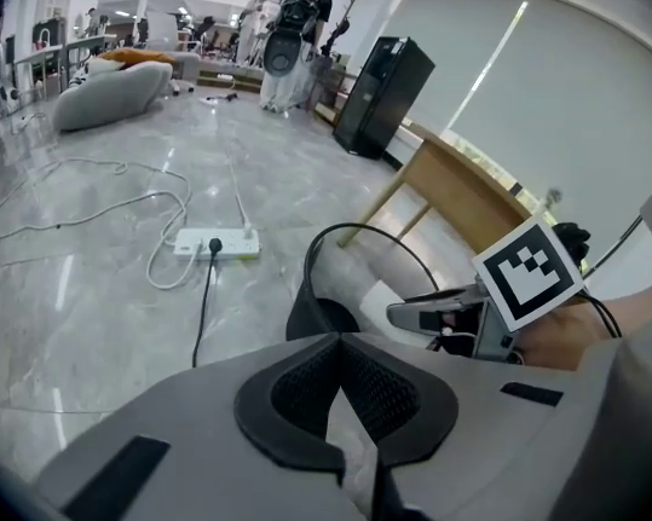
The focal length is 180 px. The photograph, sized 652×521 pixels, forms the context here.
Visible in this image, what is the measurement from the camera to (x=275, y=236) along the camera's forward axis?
0.57m

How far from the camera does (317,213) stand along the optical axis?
2.372ft

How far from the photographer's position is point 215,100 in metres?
1.24

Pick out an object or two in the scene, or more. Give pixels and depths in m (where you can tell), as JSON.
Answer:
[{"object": "bin", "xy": [316, 304]}, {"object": "white power strip", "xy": [232, 244], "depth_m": 0.458}]

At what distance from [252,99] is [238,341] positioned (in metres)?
2.53

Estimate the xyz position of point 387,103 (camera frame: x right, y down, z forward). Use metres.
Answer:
(0.476, -1.225, 1.089)

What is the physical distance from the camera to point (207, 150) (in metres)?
0.72

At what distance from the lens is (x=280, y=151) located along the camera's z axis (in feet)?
3.17

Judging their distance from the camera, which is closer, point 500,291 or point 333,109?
point 500,291

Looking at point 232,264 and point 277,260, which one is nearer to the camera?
point 232,264

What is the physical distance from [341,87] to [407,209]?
2.25 meters

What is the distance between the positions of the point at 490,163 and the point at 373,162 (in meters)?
1.04

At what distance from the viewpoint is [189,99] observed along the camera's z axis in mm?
1088

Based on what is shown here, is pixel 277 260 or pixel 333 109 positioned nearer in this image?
pixel 277 260

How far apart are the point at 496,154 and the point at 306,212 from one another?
63.81 inches

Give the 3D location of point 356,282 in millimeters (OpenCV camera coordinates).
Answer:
(96, 70, 579)

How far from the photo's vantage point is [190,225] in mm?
471

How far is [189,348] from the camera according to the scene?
1.014 feet
